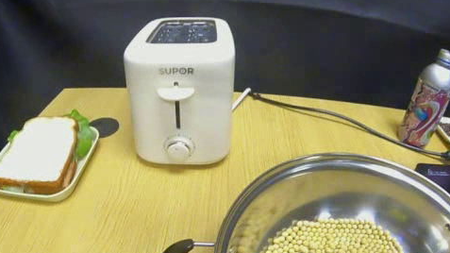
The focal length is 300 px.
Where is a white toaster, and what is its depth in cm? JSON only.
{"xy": [180, 51], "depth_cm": 27.9}
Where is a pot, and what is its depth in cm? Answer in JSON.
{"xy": [323, 186], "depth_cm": 27.1}
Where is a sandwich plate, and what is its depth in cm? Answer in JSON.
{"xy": [8, 193], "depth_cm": 29.8}
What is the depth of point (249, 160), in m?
0.374
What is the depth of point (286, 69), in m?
0.555
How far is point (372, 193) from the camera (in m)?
0.271
